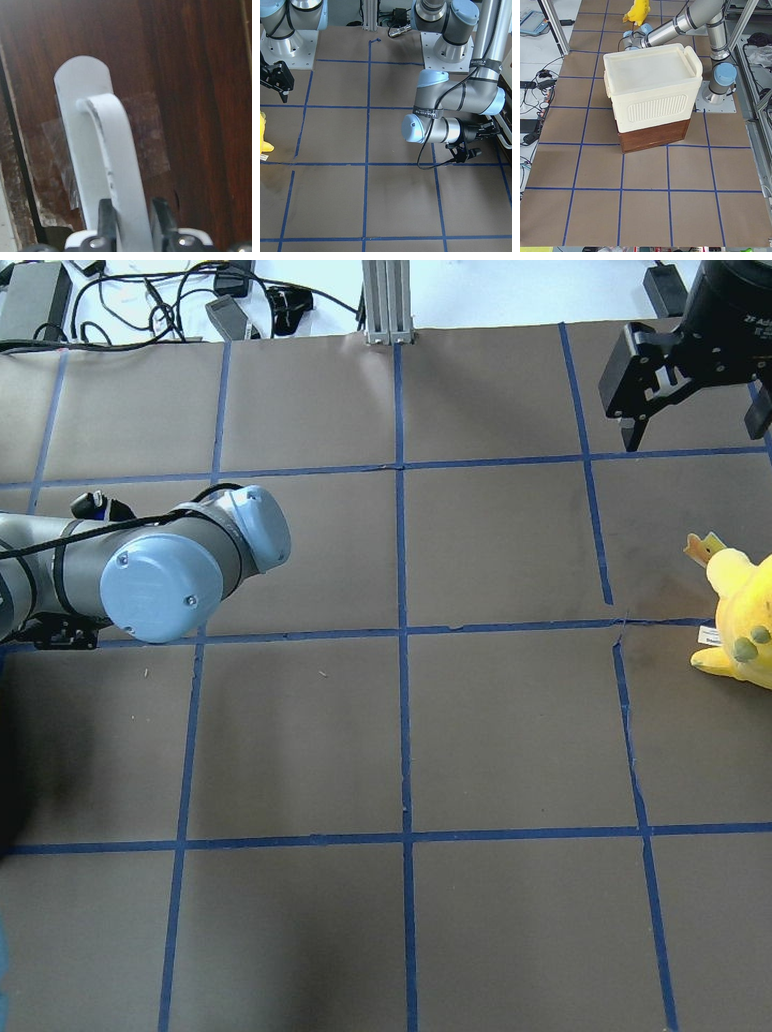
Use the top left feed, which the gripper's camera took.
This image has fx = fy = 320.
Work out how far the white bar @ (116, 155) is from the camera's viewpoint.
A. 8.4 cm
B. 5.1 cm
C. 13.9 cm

C. 13.9 cm

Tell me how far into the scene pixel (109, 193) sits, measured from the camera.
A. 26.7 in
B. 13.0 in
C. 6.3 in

C. 6.3 in

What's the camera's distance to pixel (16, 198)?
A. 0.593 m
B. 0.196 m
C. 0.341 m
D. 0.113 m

B. 0.196 m

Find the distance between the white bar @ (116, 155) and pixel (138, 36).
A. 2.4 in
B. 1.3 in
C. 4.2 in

C. 4.2 in

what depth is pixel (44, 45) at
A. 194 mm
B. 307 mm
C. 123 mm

A. 194 mm

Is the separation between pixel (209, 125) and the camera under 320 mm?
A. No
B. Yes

B. Yes

